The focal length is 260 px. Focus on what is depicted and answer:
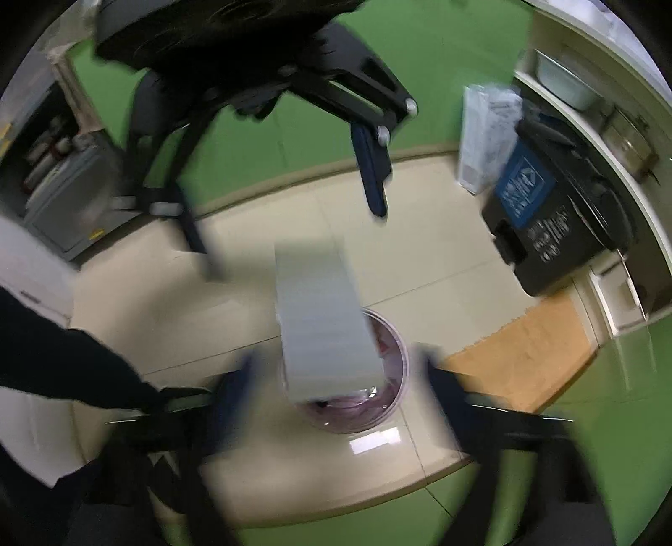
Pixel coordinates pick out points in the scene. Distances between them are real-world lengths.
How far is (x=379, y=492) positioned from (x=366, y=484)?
0.04 m

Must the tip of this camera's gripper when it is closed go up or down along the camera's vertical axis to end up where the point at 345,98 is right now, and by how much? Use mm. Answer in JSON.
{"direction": "up", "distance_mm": 131}

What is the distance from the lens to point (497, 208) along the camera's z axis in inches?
26.07

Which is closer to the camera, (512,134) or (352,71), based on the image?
(352,71)

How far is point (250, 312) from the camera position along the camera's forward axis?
65.6 cm

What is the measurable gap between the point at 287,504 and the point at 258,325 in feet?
1.56

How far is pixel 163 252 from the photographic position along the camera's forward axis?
0.75 metres

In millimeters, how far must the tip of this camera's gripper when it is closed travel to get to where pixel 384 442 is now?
520

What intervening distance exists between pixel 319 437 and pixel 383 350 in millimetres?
265

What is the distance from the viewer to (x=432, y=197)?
2.593ft

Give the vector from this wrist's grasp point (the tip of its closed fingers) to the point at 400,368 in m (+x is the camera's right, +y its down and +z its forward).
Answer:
(0.103, 0.102, 0.276)

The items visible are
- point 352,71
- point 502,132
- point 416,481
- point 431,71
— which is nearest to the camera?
point 352,71

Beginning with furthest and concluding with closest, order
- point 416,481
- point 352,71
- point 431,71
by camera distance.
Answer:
point 431,71
point 416,481
point 352,71

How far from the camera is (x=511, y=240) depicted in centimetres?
65.9

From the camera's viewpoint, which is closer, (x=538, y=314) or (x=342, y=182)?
(x=538, y=314)

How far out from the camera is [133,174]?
88mm

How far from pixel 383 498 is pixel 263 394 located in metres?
0.40

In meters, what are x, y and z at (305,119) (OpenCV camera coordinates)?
(-0.088, -0.447, 0.592)

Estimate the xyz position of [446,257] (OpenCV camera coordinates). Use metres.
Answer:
(0.313, -0.081, 0.701)

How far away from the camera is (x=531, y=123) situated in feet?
1.40

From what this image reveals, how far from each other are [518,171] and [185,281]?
1014mm

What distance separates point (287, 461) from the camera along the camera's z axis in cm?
50.2

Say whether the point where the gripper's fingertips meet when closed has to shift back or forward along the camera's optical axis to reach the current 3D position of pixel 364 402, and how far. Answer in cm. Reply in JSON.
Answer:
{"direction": "forward", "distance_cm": 37.6}

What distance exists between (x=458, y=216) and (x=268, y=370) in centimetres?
73.1

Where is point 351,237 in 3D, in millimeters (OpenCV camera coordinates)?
(37, -136, 735)

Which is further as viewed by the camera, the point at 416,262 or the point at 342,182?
the point at 342,182

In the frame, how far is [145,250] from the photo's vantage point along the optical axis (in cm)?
76.0
